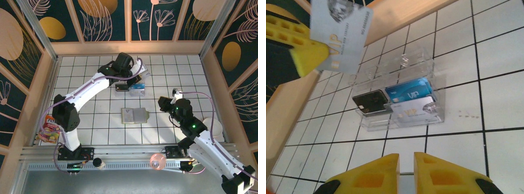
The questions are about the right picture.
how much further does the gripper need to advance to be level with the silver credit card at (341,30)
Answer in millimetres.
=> 117 millimetres from the fingertips.
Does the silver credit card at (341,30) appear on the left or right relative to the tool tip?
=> The answer is left.
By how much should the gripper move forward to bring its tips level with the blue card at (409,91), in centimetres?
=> 22.5 centimetres or so.
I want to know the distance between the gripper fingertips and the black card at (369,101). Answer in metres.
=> Something like 0.291 metres.
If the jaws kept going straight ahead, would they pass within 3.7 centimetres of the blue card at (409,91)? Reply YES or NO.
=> NO.
